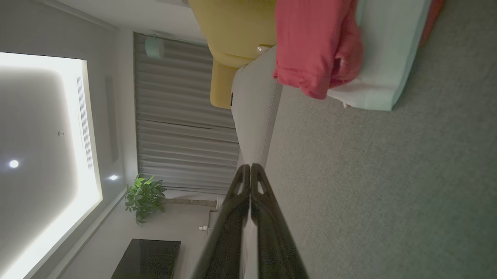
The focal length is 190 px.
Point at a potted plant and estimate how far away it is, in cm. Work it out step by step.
Pixel: (145, 196)
Edges: (125, 198), (162, 201)
Apparent size = √((162 − 125)² + (201 − 198)²) = 37 px
Physical size ≈ 64.9 cm
Distance = focal length × physical size ÷ apparent size = 190 × 64.9 ÷ 37 = 333.3 cm
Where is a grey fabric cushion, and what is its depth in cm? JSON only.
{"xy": [252, 131], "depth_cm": 75.7}
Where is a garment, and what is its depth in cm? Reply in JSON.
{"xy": [318, 36], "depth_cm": 14.0}
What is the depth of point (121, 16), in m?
2.16
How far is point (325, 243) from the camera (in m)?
0.19
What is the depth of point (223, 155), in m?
4.22
